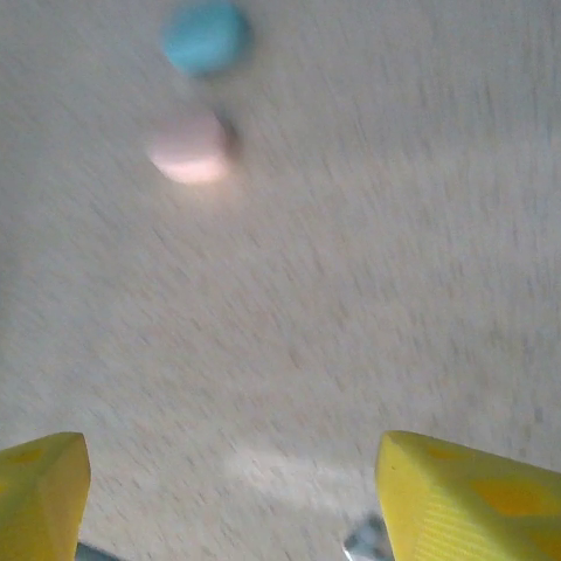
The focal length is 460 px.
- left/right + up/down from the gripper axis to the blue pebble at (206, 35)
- 1.5 cm left and 8.7 cm up
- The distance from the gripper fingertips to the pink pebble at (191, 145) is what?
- 24.1 cm
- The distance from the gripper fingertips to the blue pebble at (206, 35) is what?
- 27.8 cm
